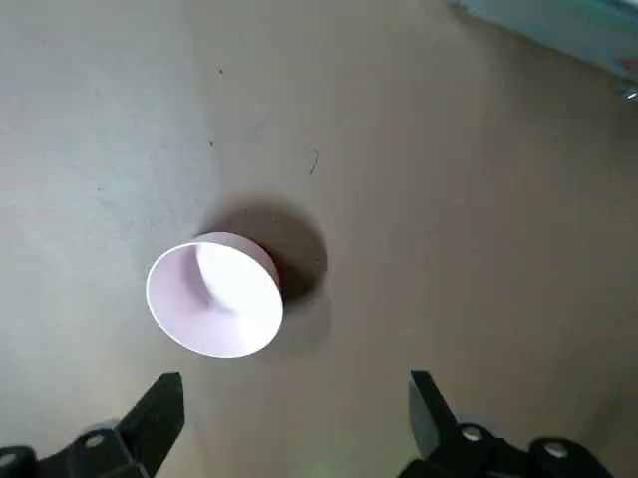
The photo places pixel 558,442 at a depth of 4 inches.
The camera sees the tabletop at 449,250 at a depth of 14 inches.
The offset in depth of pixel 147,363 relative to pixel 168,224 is 3 inches.
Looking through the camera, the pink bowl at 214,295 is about 16 inches away.
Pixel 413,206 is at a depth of 13 inches.
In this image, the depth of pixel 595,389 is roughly 16 inches.
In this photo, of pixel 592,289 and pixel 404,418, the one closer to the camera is pixel 592,289.
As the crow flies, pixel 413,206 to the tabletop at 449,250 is 2 inches.
